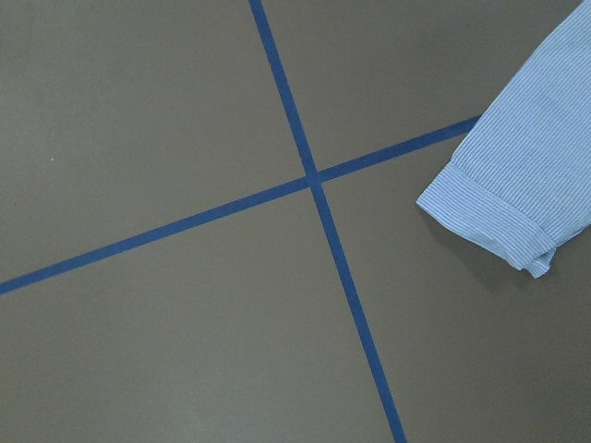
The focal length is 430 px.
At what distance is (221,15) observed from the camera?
0.370 meters

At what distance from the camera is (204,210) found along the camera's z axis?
380 mm

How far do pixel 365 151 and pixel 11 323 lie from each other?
0.363 meters

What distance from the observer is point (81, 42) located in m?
0.383

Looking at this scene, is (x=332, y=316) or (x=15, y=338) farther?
(x=15, y=338)

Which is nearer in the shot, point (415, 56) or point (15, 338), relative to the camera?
point (415, 56)

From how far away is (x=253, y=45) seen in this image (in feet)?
1.209

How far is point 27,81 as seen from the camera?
1.278 ft

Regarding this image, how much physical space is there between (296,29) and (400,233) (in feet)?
0.635

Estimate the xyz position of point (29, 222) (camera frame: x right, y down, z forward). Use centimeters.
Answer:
(-24.7, -0.1, 39.6)

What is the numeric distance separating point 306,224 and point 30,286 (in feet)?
0.867

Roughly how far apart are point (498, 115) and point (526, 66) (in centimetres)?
4.5

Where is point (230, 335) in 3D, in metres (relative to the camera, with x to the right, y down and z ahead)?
(-0.058, 0.099, 0.383)

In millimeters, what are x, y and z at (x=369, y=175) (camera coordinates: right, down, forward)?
(63, -41, 365)

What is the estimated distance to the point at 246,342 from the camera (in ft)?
1.253

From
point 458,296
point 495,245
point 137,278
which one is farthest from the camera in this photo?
point 137,278

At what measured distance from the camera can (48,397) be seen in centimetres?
40.1

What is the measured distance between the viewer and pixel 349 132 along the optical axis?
36.5 centimetres

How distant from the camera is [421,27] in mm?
355

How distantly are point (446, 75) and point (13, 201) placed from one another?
1.317ft

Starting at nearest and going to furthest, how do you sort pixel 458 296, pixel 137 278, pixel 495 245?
pixel 495 245
pixel 458 296
pixel 137 278

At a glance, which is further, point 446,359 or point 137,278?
point 137,278

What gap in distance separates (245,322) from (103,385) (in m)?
0.147
